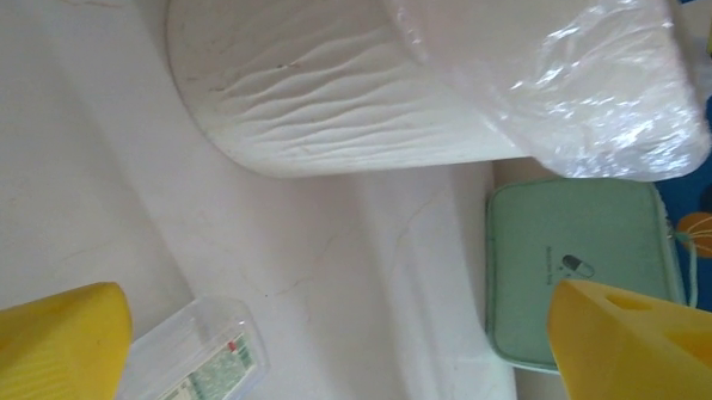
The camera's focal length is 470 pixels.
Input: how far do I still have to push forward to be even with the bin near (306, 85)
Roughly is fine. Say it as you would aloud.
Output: one hundred eighty-seven millimetres
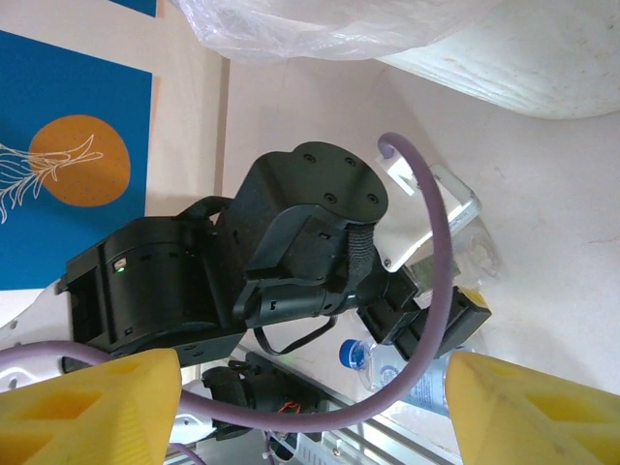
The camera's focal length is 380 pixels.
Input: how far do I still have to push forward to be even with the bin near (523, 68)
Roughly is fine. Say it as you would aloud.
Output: one hundred forty-five millimetres
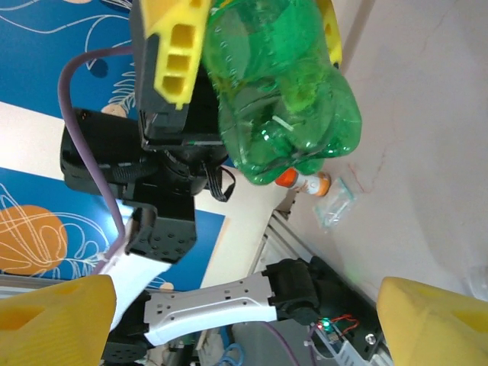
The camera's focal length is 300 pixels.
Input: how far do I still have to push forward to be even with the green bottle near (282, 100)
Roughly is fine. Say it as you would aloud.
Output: fifty-three millimetres
